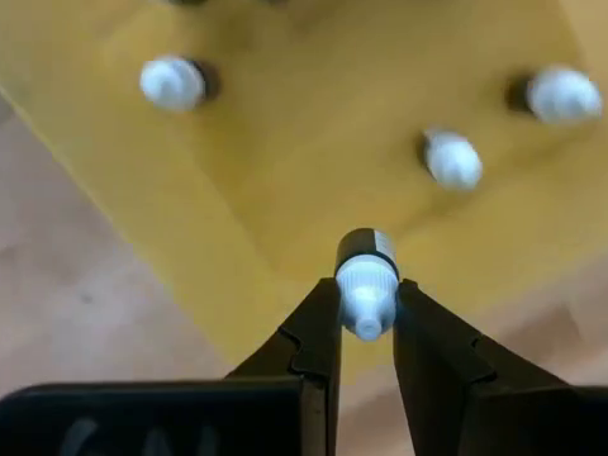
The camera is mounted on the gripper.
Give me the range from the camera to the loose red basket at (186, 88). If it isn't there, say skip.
skip
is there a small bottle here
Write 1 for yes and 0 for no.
1
